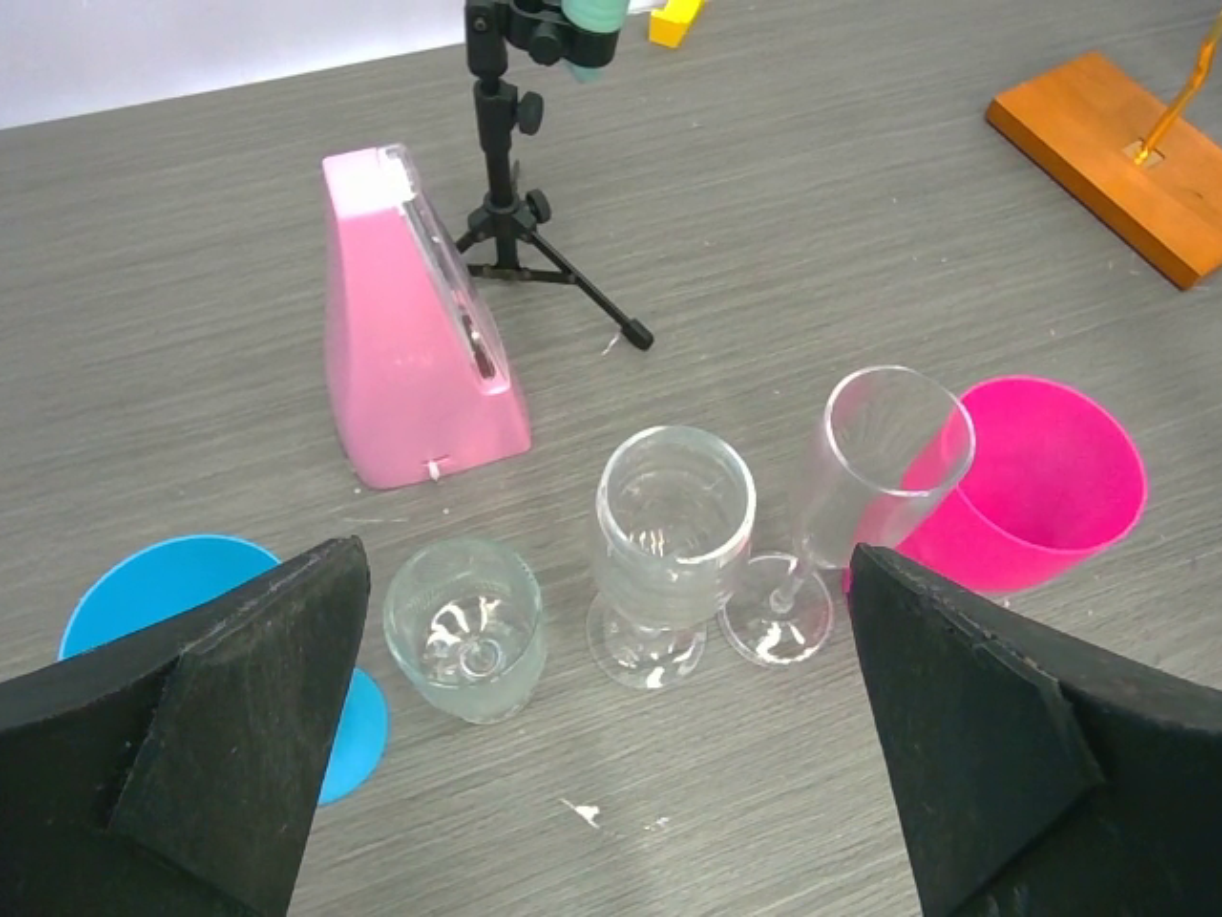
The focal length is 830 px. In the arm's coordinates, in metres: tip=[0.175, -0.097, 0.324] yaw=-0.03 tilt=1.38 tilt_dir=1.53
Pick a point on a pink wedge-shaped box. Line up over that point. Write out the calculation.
Pink wedge-shaped box: pixel (432, 419)
Where the gripper would land: (584, 793)
Gap right in the picture ≈ -0.089 m
Gap up in the picture ≈ 0.185 m
Picture right, in the arm's axes = (cos(yaw), sin(yaw)) = (cos(-0.03), sin(-0.03)) = (1.000, -0.030)
Picture up, in the arm's axes = (-sin(yaw), cos(yaw)) = (0.030, 1.000)
Move = gap right × picture right + gap up × picture up = -0.089 × (1.000, -0.030) + 0.185 × (0.030, 1.000) = (-0.083, 0.188) m
Target = tip + move = (0.175, -0.097) + (-0.083, 0.188) = (0.092, 0.091) m
Distance to move = √((-0.083)² + 0.188²) = 0.206 m
Lined up before the move (within 0.02 m)? 0.206 ≥ 0.02, so no
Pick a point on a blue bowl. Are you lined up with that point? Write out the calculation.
Blue bowl: pixel (184, 572)
Where the gripper would land: (584, 793)
Gap right in the picture ≈ -0.159 m
Gap up in the picture ≈ 0.061 m
Picture right, in the arm's axes = (cos(yaw), sin(yaw)) = (cos(-0.03), sin(-0.03)) = (1.000, -0.030)
Picture up, in the arm's axes = (-sin(yaw), cos(yaw)) = (0.030, 1.000)
Move = gap right × picture right + gap up × picture up = -0.159 × (1.000, -0.030) + 0.061 × (0.030, 1.000) = (-0.157, 0.066) m
Target = tip + move = (0.175, -0.097) + (-0.157, 0.066) = (0.018, -0.031) m
Distance to move = √((-0.157)² + 0.066²) = 0.170 m
Lined up (within 0.02 m)? 0.170 ≥ 0.02, so no
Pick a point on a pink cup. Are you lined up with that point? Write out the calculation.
Pink cup: pixel (1045, 505)
Where the gripper would land: (584, 793)
Gap right in the picture ≈ 0.211 m
Gap up in the picture ≈ 0.111 m
Picture right, in the arm's axes = (cos(yaw), sin(yaw)) = (cos(-0.03), sin(-0.03)) = (1.000, -0.030)
Picture up, in the arm's axes = (-sin(yaw), cos(yaw)) = (0.030, 1.000)
Move = gap right × picture right + gap up × picture up = 0.211 × (1.000, -0.030) + 0.111 × (0.030, 1.000) = (0.214, 0.105) m
Target = tip + move = (0.175, -0.097) + (0.214, 0.105) = (0.389, 0.008) m
Distance to move = √(0.214² + 0.105²) = 0.238 m
Lined up (within 0.02 m)? 0.238 ≥ 0.02, so no
